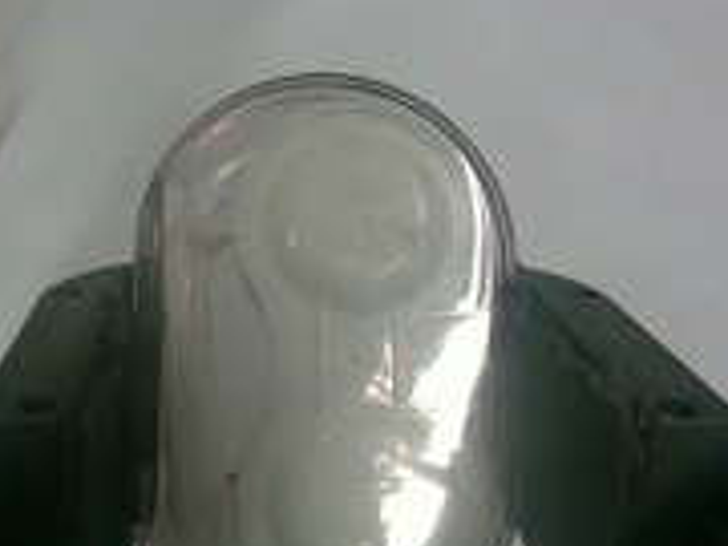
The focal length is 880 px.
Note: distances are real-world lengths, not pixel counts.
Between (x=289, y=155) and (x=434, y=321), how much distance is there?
2.4 cm

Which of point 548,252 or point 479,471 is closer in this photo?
point 479,471

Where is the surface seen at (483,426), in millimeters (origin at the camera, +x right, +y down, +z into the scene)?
(13, 17, 99)

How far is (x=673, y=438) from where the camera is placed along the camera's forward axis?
0.074 m

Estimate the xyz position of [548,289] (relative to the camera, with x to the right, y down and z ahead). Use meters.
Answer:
(0.020, 0.002, 0.103)

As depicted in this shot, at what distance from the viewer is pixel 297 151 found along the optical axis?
0.097m

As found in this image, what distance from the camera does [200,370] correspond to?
0.303 feet

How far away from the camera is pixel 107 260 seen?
20.8 cm

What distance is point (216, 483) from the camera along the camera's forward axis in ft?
0.297

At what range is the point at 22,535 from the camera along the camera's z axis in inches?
2.80

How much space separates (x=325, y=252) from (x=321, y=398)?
0.61 inches

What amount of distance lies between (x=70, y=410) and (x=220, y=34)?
0.174 meters

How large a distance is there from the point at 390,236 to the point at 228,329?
0.020 meters

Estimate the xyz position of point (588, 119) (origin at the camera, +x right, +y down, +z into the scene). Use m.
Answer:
(0.053, -0.037, 0.223)

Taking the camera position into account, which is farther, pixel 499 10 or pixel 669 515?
pixel 499 10

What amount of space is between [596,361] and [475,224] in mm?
24

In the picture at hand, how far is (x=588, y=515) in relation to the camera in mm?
82

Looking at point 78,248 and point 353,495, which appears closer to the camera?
point 353,495

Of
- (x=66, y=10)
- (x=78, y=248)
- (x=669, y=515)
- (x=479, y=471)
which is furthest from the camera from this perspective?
(x=66, y=10)

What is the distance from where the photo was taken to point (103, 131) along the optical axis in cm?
22.0

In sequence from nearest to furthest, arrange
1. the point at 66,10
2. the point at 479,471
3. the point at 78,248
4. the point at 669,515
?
1. the point at 669,515
2. the point at 479,471
3. the point at 78,248
4. the point at 66,10

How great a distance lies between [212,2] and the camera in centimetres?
23.3

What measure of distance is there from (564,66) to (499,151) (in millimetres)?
28
